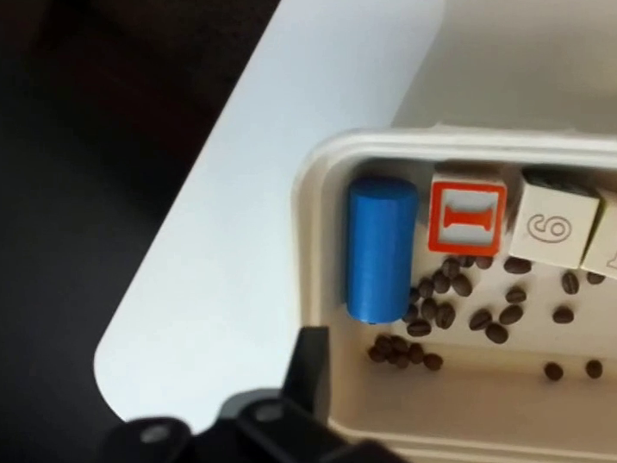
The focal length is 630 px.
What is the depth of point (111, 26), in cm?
103.7
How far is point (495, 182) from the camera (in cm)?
25.2
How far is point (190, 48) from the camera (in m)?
1.06
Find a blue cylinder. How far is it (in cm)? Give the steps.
Position in the image: (383, 198)
Edges: (379, 323), (384, 177)
Span in the image = sqrt((384 - 379)^2 + (323 - 177)^2) = 146 px
True span ≈ 6.4 cm
Distance = focal length * true span / span in the image = 630 * 6.4 / 146 = 27.6 cm
